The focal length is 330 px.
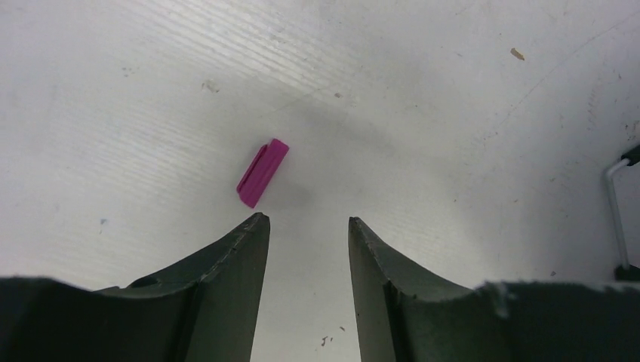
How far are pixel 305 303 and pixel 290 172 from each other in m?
0.095

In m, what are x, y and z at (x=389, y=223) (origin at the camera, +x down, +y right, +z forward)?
(0.026, 0.049, 0.224)

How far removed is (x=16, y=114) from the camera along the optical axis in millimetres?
161

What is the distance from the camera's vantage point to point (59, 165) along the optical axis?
171 millimetres

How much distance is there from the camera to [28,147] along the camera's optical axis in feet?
0.545

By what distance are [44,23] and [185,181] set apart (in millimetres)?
98

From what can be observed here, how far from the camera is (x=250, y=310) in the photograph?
11.7cm

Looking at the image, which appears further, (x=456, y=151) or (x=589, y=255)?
(x=589, y=255)

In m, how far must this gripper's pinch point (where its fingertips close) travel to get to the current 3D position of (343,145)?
0.070

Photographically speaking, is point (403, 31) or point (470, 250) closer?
point (403, 31)

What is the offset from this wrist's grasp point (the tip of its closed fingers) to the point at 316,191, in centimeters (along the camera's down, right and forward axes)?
(-1.3, 0.4, 5.7)

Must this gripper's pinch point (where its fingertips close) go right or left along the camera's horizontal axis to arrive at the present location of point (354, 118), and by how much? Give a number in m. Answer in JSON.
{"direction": "right", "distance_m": 0.027}

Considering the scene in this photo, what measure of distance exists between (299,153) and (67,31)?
0.130 metres

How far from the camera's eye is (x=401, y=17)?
0.616 ft

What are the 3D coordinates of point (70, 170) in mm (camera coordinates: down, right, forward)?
(-8, -133, 173)

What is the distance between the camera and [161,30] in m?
0.164

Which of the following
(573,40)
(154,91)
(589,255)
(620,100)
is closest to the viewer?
(154,91)

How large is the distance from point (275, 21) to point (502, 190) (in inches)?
7.59

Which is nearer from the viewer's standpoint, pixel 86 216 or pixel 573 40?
pixel 86 216

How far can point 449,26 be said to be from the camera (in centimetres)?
19.5

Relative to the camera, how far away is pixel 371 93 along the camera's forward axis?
0.197m

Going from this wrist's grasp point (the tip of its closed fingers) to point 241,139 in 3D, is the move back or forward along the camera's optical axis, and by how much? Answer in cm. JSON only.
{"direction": "forward", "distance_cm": 3.8}

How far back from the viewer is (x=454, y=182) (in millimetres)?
226

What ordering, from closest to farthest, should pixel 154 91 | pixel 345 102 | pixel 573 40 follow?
pixel 154 91 → pixel 345 102 → pixel 573 40

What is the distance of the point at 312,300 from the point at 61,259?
0.154 m

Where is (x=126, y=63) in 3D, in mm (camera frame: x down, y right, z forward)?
(-62, -98, 165)

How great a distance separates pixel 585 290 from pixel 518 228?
253 millimetres
